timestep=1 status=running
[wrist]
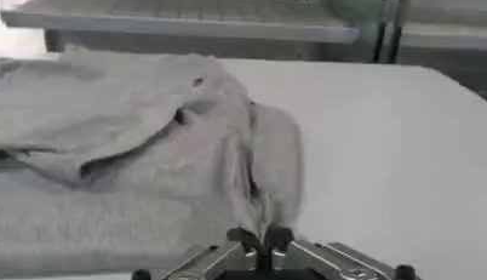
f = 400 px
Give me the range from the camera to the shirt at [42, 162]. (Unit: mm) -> The depth is 263 mm.
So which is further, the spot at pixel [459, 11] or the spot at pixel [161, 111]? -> The spot at pixel [459, 11] is deeper.
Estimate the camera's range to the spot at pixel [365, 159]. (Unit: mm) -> Around 320 mm.
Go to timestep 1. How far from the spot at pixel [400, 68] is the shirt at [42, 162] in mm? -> Approximately 479 mm.
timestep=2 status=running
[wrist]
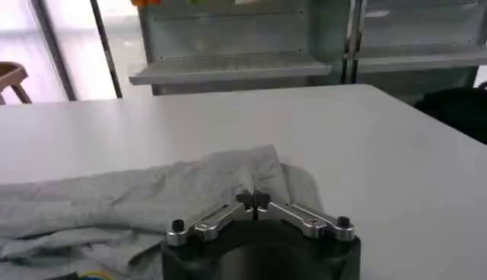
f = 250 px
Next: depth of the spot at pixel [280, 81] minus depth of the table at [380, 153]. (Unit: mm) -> 1136 mm, approximately.
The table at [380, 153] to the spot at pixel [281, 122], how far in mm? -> Around 164 mm, point to point.
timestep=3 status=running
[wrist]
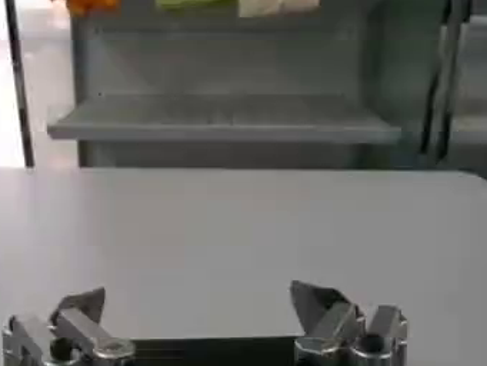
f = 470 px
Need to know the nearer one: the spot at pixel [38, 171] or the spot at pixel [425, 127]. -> Going with the spot at pixel [38, 171].
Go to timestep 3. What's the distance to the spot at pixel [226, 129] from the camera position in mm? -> 1202 mm or so.
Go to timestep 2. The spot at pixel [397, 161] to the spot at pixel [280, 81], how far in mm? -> Just about 1220 mm.
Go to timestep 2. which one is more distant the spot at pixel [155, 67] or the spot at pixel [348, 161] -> The spot at pixel [155, 67] is the farther one.
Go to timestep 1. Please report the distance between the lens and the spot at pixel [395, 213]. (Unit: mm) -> Approximately 258 mm.
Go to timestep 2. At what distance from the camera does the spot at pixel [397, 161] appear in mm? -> Estimated at 310 mm.
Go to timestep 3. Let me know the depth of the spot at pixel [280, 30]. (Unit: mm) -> Approximately 1496 mm.
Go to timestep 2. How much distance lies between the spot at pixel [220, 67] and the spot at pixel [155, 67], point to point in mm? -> Around 335 mm.
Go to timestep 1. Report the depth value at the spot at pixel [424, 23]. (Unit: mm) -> Its depth is about 1238 mm.
